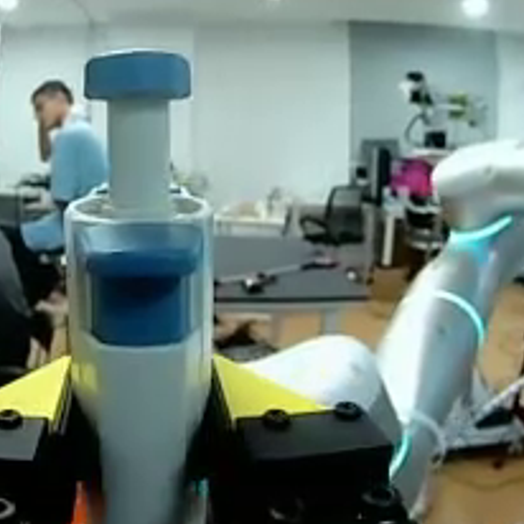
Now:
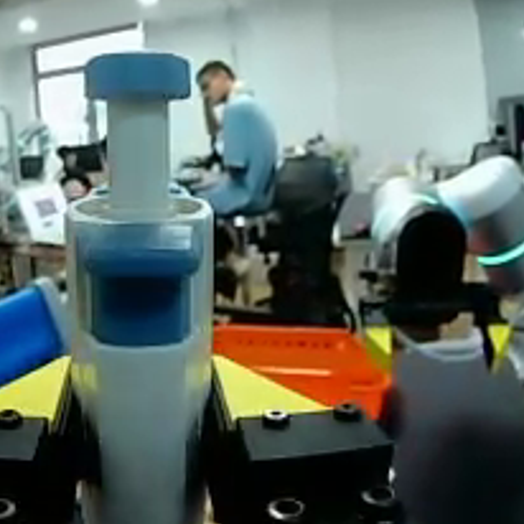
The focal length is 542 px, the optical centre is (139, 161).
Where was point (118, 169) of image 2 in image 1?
moved
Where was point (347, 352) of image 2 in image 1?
hidden
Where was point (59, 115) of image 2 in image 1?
out of view
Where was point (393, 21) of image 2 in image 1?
[260, 52]
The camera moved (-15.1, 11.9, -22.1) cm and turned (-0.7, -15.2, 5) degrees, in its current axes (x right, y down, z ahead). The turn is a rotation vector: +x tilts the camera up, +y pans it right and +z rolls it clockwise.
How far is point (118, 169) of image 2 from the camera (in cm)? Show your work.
Match in image 1: it moved, so can't triangulate
Depth by eye ≈ 8.9 cm
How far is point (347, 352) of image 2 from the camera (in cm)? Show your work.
Match in image 1: hidden, so can't triangulate
Depth by eye ≈ 75.4 cm
